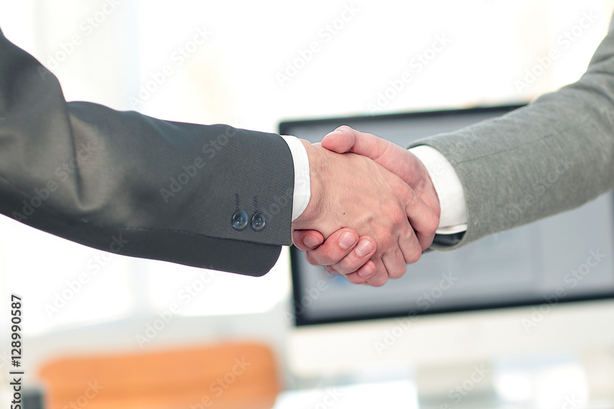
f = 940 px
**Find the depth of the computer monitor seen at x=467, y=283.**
1.55 m

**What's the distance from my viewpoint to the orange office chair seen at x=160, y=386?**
2.03 m

